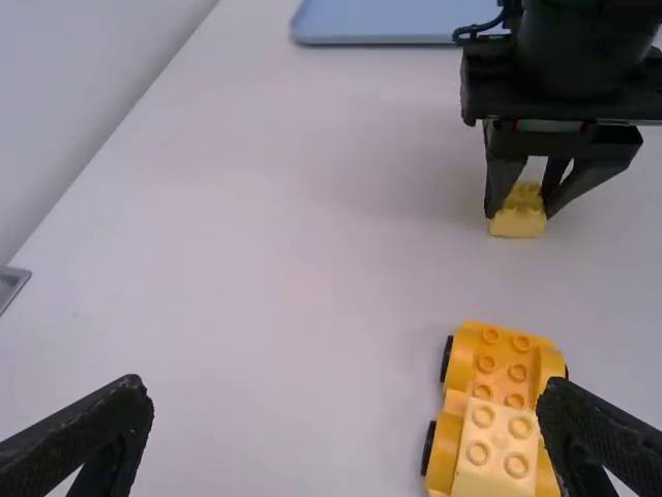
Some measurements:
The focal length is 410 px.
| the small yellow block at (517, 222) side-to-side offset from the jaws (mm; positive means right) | 116 |
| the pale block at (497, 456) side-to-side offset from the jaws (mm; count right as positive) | 68 |
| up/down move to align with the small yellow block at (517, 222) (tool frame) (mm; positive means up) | -26 |
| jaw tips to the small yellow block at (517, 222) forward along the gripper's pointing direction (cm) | 17.7 |
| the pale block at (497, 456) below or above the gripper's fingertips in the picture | below |
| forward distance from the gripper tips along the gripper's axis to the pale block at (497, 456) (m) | 0.047 |
